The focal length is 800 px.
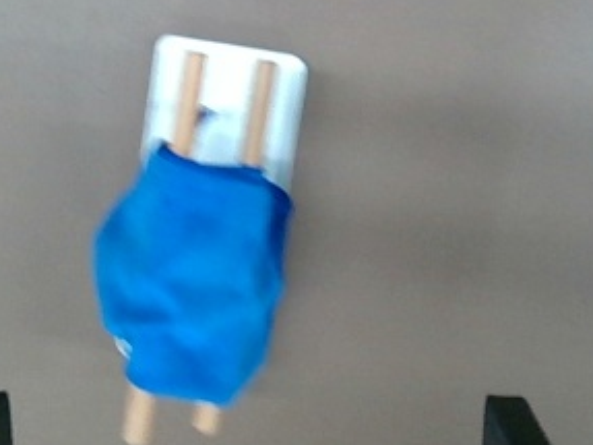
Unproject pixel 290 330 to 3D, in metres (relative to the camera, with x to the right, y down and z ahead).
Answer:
(-0.005, 0.081, 0.627)

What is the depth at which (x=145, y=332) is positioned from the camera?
1.576 feet

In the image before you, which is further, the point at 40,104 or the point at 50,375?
the point at 50,375

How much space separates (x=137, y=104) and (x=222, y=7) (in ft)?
0.310

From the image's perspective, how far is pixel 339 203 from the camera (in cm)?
60.6

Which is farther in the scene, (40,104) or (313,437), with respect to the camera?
(313,437)

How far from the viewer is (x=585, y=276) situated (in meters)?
0.628

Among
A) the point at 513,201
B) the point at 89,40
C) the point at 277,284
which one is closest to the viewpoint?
the point at 277,284

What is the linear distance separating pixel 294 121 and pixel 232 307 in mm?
164

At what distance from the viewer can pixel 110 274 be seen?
0.496 m

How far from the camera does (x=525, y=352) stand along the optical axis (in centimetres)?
64.0

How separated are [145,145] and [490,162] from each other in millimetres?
259

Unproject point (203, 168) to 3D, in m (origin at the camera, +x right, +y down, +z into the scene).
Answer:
(-0.054, -0.032, 0.468)

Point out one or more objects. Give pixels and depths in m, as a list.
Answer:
- rods [255, 96]: 0.482 m

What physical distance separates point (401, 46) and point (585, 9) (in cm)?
14.1

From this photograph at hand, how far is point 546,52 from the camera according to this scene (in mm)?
588

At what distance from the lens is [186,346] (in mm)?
486

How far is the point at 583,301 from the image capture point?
0.633 metres
